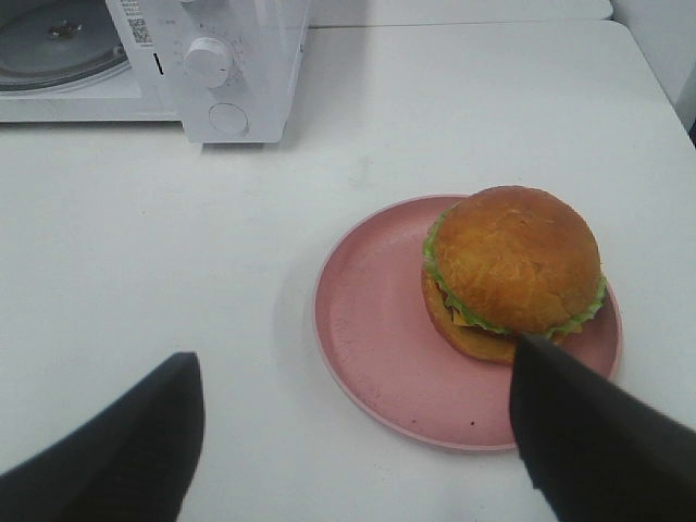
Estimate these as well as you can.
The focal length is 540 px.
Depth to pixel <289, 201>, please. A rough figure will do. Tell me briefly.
The distance between the lens and pixel <289, 201> is 0.50 m.
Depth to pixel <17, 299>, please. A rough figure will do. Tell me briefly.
The distance between the lens and pixel <17, 299> is 0.45 m.
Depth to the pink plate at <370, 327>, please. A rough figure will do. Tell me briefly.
The distance between the lens and the pink plate at <370, 327> is 0.41 m.
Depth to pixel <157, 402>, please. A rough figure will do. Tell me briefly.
The distance between the lens and pixel <157, 402> is 0.09 m.
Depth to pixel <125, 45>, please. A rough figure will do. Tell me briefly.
The distance between the lens and pixel <125, 45> is 0.46 m.
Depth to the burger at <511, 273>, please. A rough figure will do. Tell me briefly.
The distance between the lens and the burger at <511, 273> is 0.32 m.
